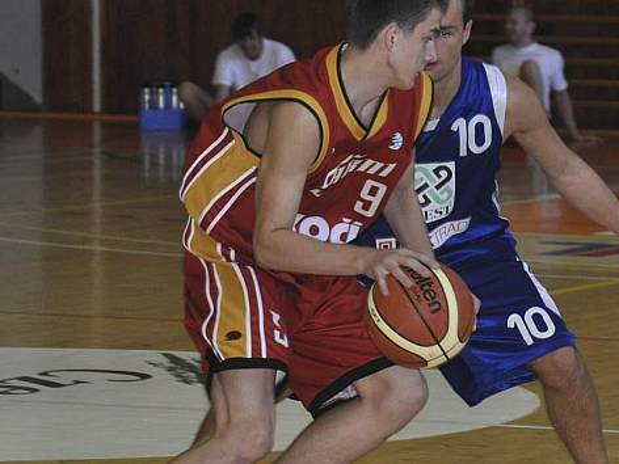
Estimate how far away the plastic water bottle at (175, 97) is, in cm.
2090.6
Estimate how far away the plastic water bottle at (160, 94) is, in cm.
2081.2
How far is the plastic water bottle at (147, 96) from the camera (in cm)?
2087.5
